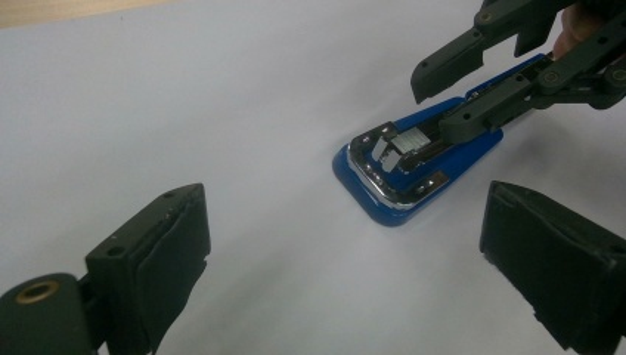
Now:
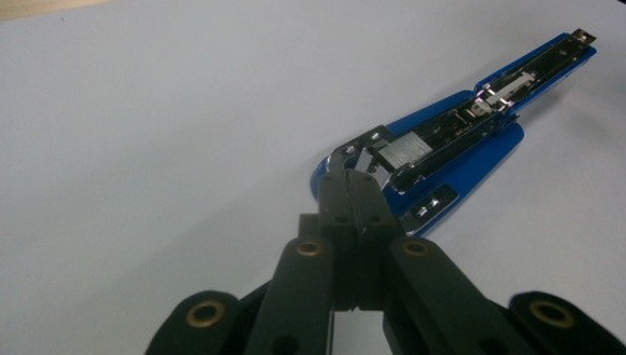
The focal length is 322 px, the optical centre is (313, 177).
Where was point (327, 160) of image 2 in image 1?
[347, 147]
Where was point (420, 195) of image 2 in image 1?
[419, 177]
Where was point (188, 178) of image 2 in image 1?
[235, 155]
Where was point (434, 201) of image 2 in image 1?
[430, 182]
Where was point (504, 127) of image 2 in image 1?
[488, 130]
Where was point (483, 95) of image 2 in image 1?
[472, 100]
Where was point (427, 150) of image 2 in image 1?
[427, 141]
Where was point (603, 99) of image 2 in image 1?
[571, 111]
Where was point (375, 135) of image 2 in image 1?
[385, 129]
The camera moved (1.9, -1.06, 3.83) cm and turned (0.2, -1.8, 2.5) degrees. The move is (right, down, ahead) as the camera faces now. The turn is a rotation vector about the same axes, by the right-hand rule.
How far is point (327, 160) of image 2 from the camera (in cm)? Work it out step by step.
Match in image 1: (347, 147)
Lens distortion: small
Corrected for the turn = (347, 147) rotated by (-0.2, 1.8, -2.5) degrees = (356, 146)
Disparity in x = 356 − 327 = 29 px
Pixels from centre = 356 − 313 = 43 px
Depth = (focal length × move right − pixels from centre × move ahead) / disparity = (322 × 1.9 − 43 × 3.83) / 29 = (611.8 − 164.69) / 29 = 447.11 / 29 = 15.4 cm
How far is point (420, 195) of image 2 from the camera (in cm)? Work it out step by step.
Match in image 1: (419, 177)
Lens distortion: small
Corrected for the turn = (419, 177) rotated by (-0.2, 1.8, -2.5) degrees = (430, 173)
Disparity in y = 173 − 195 = -22 px
Pixels from centre = 173 − 177 = -4 px
Depth = (focal length × move down − pixels from centre × move ahead) / disparity = (322 × (-1.06) − (-4) × 3.83) / (-22) = (-341.32 − (-15.32)) / (-22) = -326 / (-22) = 14.8 cm
